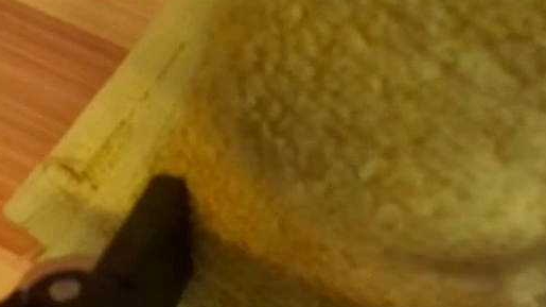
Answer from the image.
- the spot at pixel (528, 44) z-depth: 111 mm.
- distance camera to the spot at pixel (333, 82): 120 mm.
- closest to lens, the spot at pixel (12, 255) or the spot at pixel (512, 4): The spot at pixel (512, 4).
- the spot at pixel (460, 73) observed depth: 114 mm.
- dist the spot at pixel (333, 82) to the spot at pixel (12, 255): 99 mm.
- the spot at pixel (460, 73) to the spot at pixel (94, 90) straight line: 76 mm.
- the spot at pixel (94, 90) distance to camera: 155 mm.
